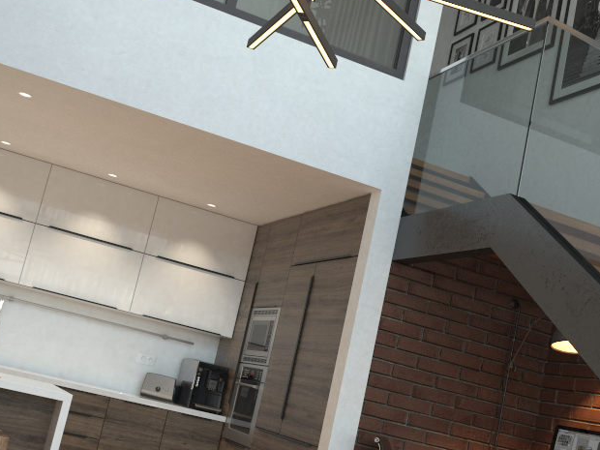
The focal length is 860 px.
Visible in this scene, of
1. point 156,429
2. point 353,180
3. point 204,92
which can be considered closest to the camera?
point 204,92

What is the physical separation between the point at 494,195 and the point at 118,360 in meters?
3.61

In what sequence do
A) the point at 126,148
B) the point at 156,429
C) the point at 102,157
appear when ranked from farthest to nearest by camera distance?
the point at 156,429
the point at 102,157
the point at 126,148

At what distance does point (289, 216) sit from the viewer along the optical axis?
21.1 feet

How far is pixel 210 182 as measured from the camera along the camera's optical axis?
5921mm

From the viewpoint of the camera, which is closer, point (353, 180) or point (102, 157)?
point (353, 180)

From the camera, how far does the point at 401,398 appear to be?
5.06m

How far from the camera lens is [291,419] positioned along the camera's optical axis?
540cm

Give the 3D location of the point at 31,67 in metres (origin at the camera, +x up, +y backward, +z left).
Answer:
(0.82, -4.40, 1.40)

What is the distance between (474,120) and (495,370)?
1581 mm

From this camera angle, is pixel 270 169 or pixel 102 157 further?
pixel 102 157

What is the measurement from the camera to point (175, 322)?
6.69 m

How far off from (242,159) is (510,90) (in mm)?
1589

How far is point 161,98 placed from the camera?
4665 mm

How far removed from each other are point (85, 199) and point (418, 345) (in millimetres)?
2863

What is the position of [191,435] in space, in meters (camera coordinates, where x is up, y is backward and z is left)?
(-1.58, -6.37, 0.82)

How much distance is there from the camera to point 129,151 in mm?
5560

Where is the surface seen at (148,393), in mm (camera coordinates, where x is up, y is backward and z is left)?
(-1327, -6692, 1193)

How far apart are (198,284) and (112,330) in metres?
0.79

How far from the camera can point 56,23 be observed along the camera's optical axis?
4.48m

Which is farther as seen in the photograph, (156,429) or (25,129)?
(156,429)

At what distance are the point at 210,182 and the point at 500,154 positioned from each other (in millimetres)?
2192

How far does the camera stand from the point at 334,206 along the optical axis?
5.73m
